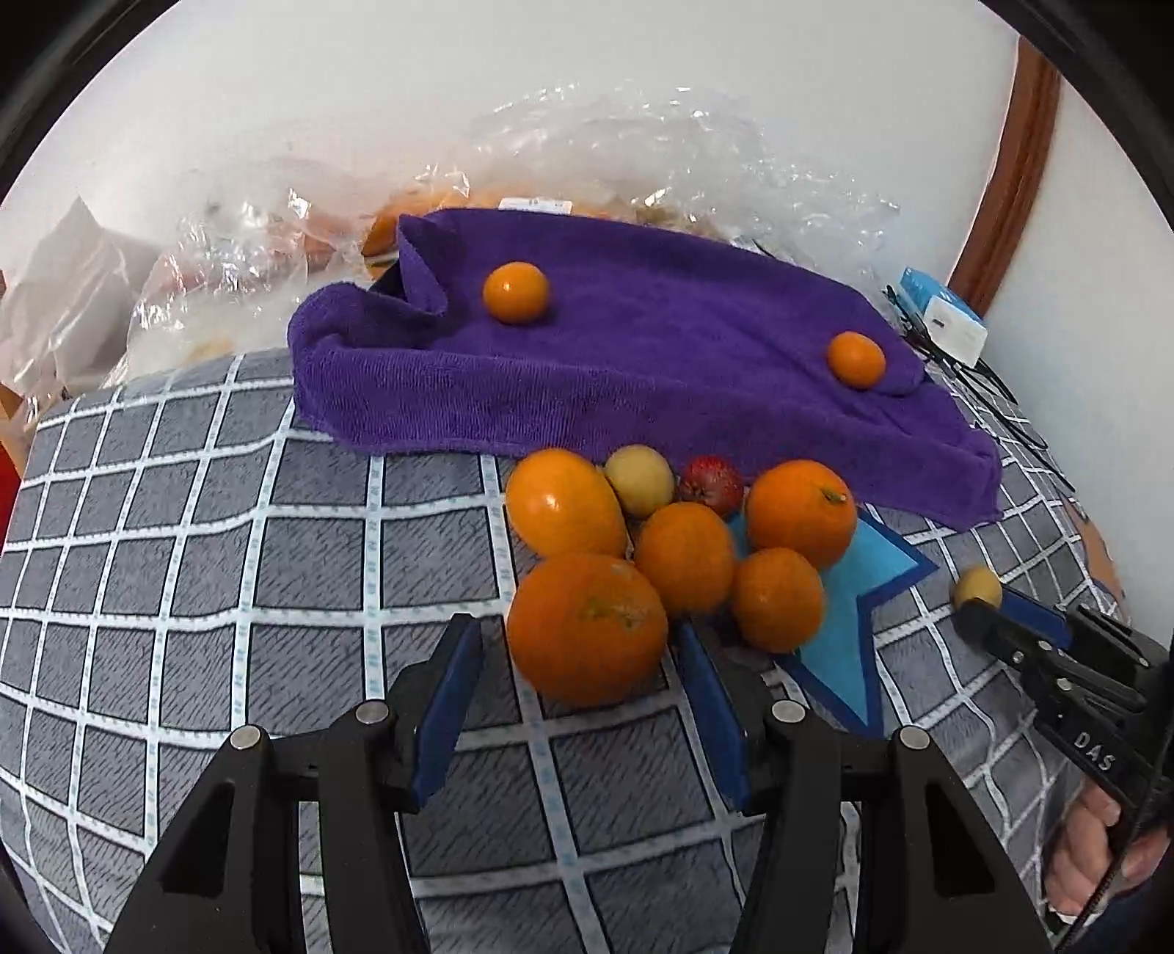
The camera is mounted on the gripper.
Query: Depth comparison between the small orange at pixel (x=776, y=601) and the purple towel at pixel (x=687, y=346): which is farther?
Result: the purple towel
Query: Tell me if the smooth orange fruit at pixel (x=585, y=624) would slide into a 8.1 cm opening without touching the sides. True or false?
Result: true
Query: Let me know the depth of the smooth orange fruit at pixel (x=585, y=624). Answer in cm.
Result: roughly 9.9 cm
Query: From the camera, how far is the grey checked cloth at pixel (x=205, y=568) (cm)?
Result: roughly 11.5 cm
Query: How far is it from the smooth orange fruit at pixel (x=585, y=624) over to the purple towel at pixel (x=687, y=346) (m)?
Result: roughly 0.182 m
